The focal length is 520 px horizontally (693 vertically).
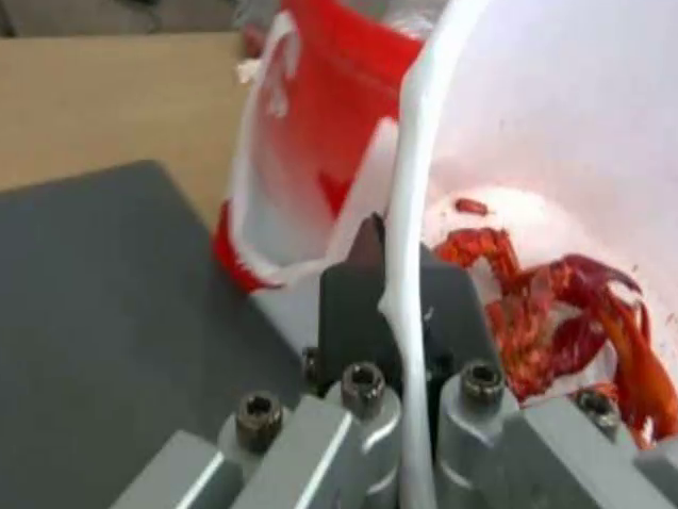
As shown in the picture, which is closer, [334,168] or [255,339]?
[334,168]

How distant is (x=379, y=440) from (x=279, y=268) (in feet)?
0.88

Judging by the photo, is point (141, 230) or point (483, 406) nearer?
point (483, 406)

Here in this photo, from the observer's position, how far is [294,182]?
35.0 cm

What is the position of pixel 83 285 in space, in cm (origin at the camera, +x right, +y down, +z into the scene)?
(-23.5, 2.2, 47.5)

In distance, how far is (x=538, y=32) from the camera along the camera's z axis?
179 millimetres

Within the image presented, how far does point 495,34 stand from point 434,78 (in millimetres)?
59

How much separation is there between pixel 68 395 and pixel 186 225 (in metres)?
0.21

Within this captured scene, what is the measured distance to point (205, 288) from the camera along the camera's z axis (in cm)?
53.1

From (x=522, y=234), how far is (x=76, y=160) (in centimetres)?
52.1

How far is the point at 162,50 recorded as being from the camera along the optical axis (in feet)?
2.64

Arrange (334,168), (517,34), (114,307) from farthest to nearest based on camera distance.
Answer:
1. (114,307)
2. (334,168)
3. (517,34)

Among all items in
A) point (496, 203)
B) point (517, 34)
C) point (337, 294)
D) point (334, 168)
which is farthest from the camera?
point (334, 168)

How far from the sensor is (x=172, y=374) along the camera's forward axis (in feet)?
1.49

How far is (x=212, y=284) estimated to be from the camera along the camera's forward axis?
0.54 metres

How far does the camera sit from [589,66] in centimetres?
19.3

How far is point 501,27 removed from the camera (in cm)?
17.1

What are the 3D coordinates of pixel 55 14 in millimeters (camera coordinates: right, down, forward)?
(-1287, -819, 2334)

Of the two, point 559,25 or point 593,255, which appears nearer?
point 559,25

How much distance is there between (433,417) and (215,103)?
72.2 cm

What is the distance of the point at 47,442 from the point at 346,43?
0.998 feet

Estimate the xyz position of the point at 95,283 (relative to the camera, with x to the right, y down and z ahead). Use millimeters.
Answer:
(-227, 20, 481)

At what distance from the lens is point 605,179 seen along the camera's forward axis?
21.8 centimetres
